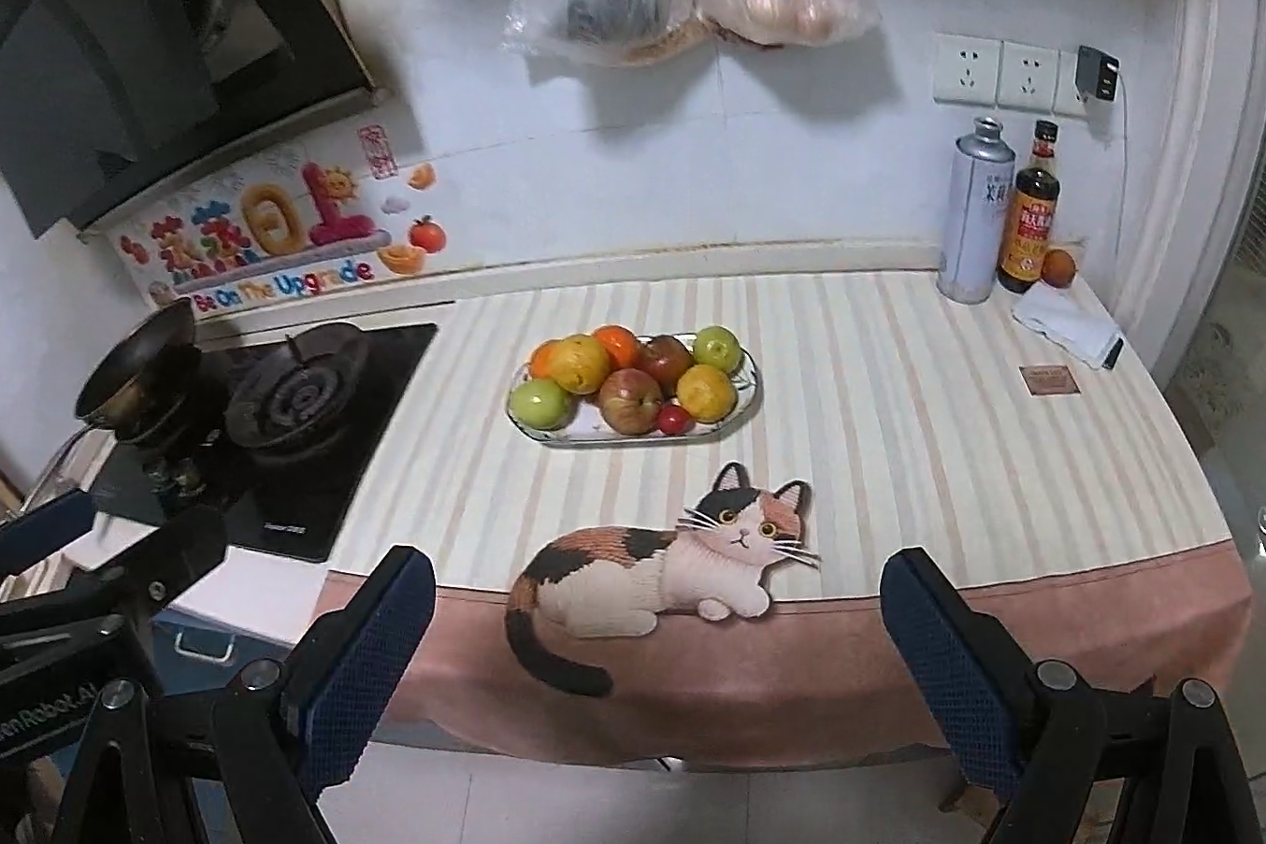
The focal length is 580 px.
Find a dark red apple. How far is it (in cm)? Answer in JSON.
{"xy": [630, 399], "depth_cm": 56.3}
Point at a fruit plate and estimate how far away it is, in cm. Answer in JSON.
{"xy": [583, 433], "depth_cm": 61.3}
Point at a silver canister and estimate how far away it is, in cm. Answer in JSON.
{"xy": [984, 163], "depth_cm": 55.6}
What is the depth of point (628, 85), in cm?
62.1
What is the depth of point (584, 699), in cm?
42.6
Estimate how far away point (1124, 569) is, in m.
0.393
